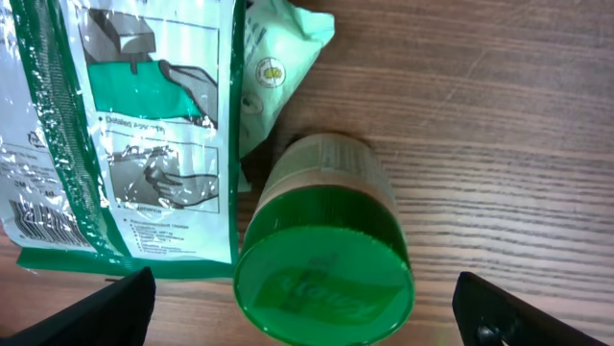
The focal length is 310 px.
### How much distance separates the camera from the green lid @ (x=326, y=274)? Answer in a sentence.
That's 0.105 m.

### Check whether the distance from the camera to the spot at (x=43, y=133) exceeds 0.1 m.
yes

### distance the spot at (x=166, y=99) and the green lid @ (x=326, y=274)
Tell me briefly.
About 0.091 m.

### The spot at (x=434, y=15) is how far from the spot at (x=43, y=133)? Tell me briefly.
Around 0.181 m.

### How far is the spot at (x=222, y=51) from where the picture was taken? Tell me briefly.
Maybe 0.113 m.

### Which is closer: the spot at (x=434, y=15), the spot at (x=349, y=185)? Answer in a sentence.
I'd say the spot at (x=349, y=185).

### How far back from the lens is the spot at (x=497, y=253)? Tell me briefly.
Around 0.197 m.

